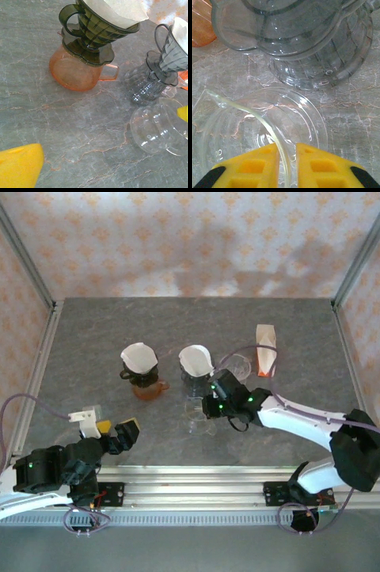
1. What side-to-side motion aligns the claw with the ribbed server at pixel (144, 84)?
Right: 0.056 meters.
2. How far does the orange server at pixel (73, 72) sit to either side of the jaws?
Left: 0.094 meters.
3. How far is it, along the gripper's heading, from the fingertips to the orange server at pixel (73, 72)?
About 0.238 meters.
4. Give me the depth of the ribbed server at pixel (144, 84).
About 0.342 meters.
